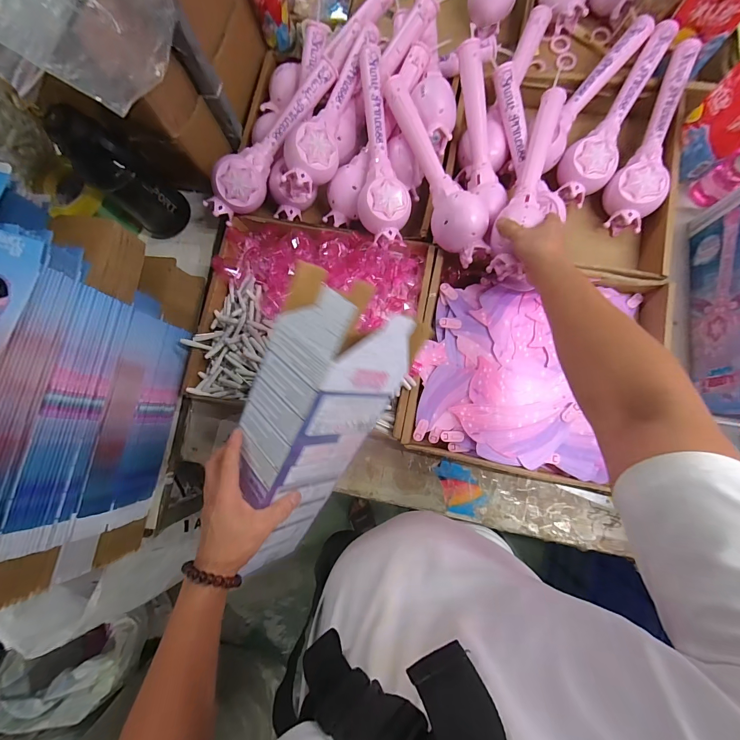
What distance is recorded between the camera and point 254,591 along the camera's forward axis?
1.232m

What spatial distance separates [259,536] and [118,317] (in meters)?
0.368

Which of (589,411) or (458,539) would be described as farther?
(458,539)

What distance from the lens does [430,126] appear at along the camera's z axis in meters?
0.552

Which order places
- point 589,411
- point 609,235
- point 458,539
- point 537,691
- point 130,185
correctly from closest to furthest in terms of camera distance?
point 537,691, point 589,411, point 458,539, point 130,185, point 609,235

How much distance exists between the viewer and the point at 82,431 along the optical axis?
0.452 meters

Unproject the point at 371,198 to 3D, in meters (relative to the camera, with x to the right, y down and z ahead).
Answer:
(0.003, -0.275, 0.535)

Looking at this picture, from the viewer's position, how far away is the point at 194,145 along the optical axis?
0.572m

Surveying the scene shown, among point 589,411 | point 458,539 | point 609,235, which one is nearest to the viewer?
point 589,411

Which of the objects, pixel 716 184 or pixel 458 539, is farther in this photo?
pixel 716 184

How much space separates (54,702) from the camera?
104.2cm

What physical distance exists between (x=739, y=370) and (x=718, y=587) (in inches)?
19.13

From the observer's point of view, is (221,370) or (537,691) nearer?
(537,691)

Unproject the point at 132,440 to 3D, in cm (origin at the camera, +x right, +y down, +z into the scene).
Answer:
(-38.0, 11.3, 53.4)

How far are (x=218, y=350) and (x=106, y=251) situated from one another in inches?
8.00

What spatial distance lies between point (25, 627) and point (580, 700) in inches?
38.76

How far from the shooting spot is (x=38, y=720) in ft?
3.376

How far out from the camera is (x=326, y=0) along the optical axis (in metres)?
0.713

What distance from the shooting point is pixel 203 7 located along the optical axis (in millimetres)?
521

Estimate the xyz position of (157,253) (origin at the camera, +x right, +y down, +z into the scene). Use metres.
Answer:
(-0.430, -0.237, 0.678)

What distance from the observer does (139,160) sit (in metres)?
0.575

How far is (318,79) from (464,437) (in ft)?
2.089

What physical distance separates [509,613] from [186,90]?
785 millimetres
